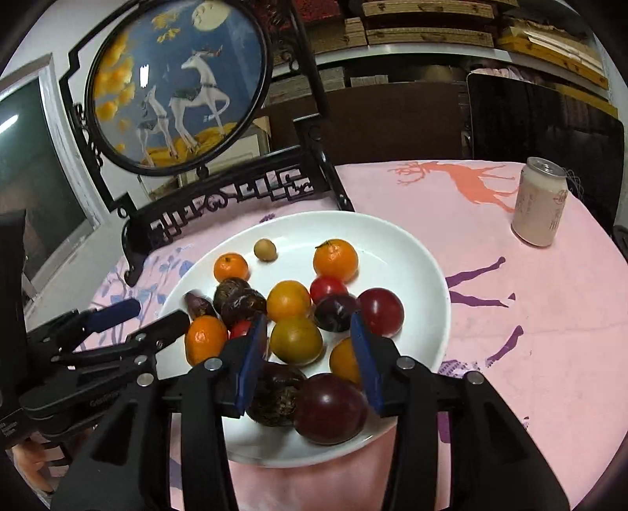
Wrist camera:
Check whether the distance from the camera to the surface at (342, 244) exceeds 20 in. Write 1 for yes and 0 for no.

0

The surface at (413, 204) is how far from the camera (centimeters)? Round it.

It's roughly 30 cm from the lens.

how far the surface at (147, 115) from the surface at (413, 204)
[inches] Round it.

Looks like 16 in.

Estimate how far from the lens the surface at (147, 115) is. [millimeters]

247 mm from the camera.

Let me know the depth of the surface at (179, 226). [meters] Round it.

Its depth is about 0.37 m.

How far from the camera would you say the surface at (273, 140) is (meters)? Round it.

The depth is 1.03 m.

